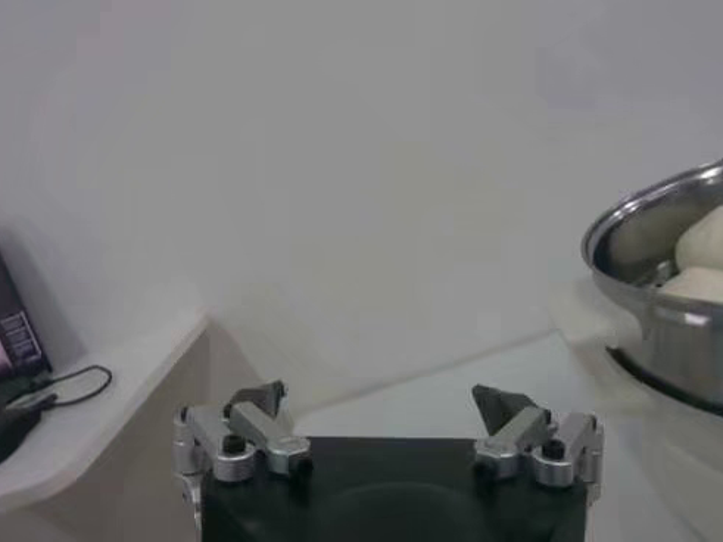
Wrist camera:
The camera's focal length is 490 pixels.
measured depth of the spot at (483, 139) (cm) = 63
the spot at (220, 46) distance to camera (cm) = 62
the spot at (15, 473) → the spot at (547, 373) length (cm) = 58
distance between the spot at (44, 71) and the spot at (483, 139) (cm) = 59
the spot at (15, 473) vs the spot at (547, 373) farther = spot at (547, 373)
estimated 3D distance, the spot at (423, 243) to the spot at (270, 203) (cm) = 22
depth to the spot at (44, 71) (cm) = 64
